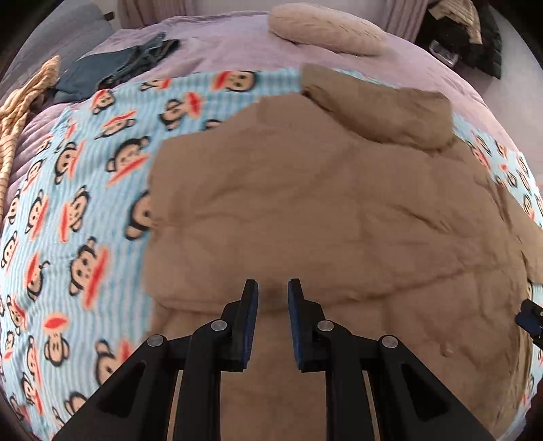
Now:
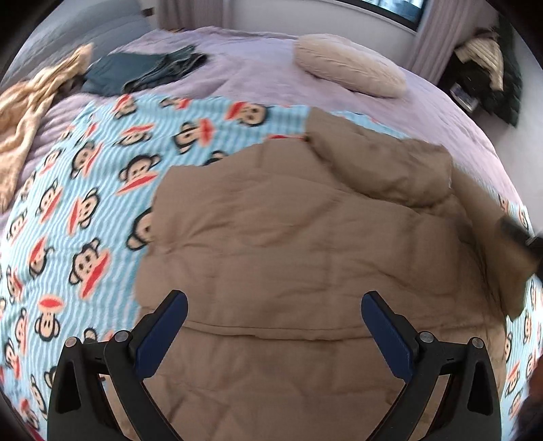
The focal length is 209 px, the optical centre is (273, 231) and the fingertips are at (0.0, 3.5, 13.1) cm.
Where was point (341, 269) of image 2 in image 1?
[375, 217]
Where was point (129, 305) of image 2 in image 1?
[140, 302]
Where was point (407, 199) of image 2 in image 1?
[418, 143]
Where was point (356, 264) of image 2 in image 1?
[388, 210]
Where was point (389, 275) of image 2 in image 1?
[423, 219]
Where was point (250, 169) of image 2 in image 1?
[254, 126]
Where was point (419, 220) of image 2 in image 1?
[435, 162]
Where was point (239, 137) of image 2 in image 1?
[231, 104]
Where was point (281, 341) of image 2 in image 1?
[330, 306]
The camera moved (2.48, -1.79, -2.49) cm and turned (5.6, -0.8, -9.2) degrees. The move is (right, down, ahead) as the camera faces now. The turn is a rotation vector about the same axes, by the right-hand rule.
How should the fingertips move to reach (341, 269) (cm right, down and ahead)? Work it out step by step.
In image 1: (375, 217)
Lens distortion: too large to triangulate
Estimated depth ≈ 18.4 cm
Right of the camera ≈ 6.3 cm
Down from the camera ≈ 3.5 cm
Offset = (right, down, depth) - fingertips = (6.3, 3.5, 18.4) - (0.0, 3.5, 13.1) = (6.3, 0.0, 5.3) cm
Between the fingers? no
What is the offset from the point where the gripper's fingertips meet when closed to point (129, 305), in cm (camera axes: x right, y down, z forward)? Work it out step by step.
In image 1: (140, 302)
Lens distortion: too large to triangulate
Estimated depth ≈ 17.7 cm
Right of the camera ≈ -15.7 cm
Down from the camera ≈ 8.0 cm
Offset = (right, down, depth) - fingertips = (-15.7, 8.0, 17.7) - (0.0, 3.5, 13.1) = (-15.7, 4.5, 4.6) cm
Between the fingers? no
